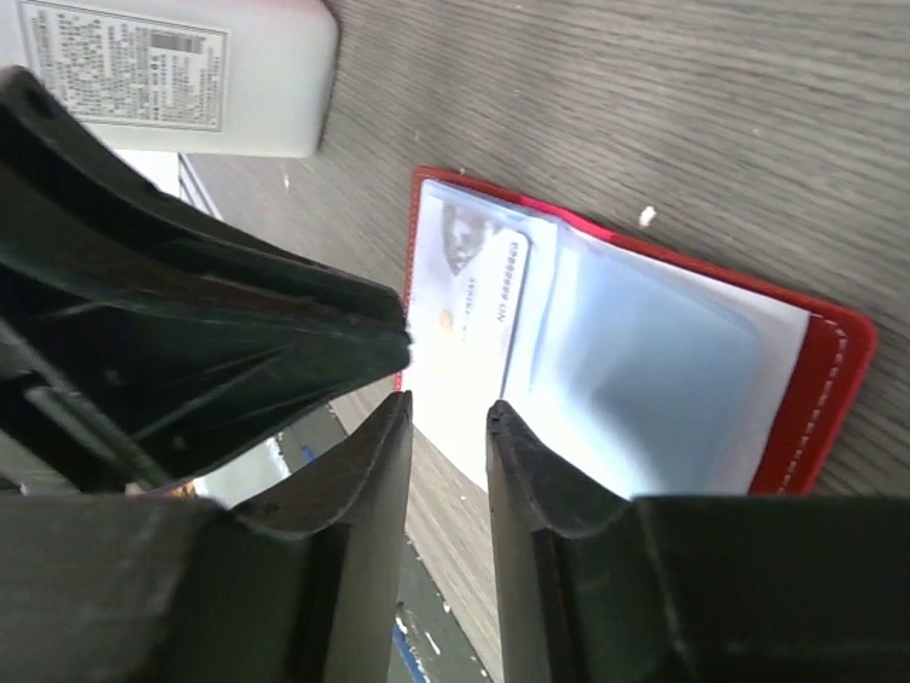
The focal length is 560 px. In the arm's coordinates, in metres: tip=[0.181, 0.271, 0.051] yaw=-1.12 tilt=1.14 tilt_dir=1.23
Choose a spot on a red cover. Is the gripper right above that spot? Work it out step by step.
Red cover: at (839, 345)
Where the gripper would land: (529, 393)
Gap right in the image ≈ 0.077 m
Gap up in the image ≈ 0.025 m
Image right, in the arm's axes = (cos(yaw), sin(yaw)) = (cos(-1.12), sin(-1.12)) = (0.436, -0.900)
Image up, in the arm's axes = (-sin(yaw), cos(yaw)) = (0.900, 0.436)
Move = gap right * image right + gap up * image up = 0.077 * (0.436, -0.900) + 0.025 * (0.900, 0.436) = (0.056, -0.058) m
Goal = tip + move = (0.181, 0.271) + (0.056, -0.058) = (0.237, 0.213) m
Length of the move = sqrt(0.056^2 + (-0.058)^2) = 0.081 m
Lined up (within 0.02 m)? 0.081 >= 0.02, so no
